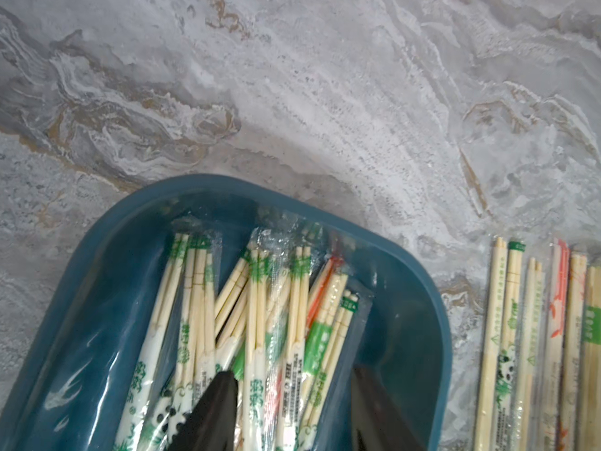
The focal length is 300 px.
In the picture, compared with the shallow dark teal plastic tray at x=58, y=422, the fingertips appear higher.
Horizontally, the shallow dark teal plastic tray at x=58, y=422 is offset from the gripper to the left.
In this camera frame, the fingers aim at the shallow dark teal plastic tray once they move down.
